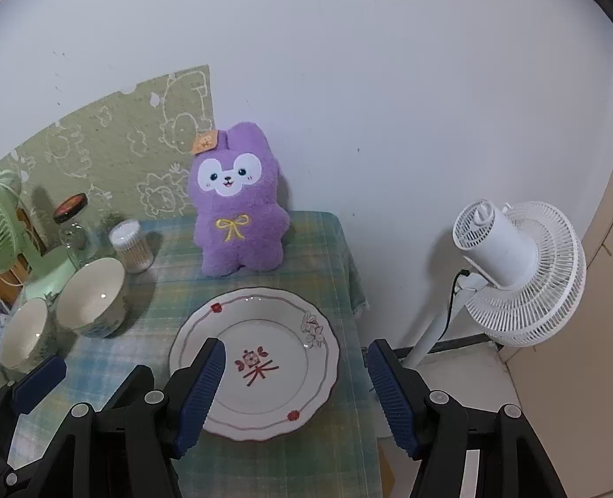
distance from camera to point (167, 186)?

around 0.438 m

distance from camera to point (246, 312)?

around 0.305 m

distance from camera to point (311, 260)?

around 0.393 m

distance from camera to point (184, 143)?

around 0.392 m

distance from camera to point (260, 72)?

around 0.333 m

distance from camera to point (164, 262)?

around 0.401 m

